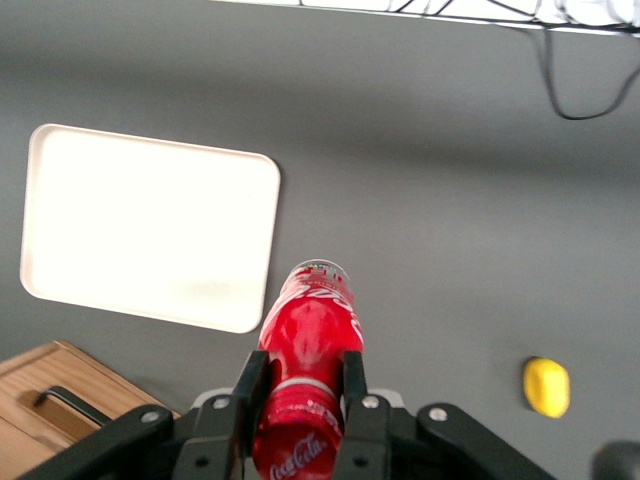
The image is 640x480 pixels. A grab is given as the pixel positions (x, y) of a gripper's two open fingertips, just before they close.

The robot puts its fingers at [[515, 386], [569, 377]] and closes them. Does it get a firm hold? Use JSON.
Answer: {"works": true}

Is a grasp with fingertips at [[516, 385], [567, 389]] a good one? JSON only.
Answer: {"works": true}

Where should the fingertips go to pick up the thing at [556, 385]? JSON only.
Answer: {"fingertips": [[511, 383], [573, 386]]}

